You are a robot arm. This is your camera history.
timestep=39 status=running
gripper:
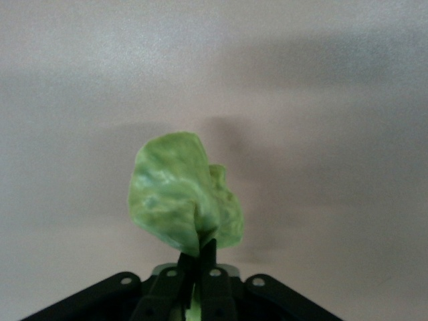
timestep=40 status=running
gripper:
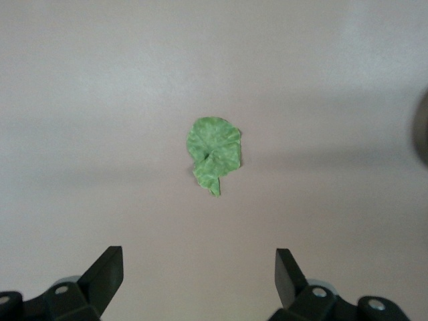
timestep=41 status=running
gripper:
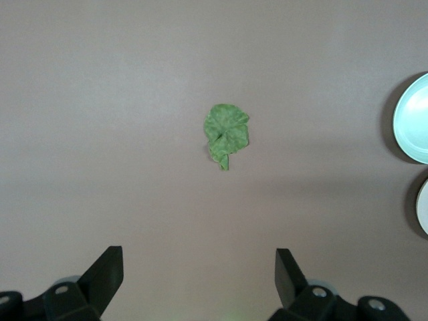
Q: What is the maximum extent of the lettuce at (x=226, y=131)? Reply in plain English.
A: Approximately 149 mm.
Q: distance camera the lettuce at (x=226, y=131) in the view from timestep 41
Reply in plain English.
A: Around 579 mm.
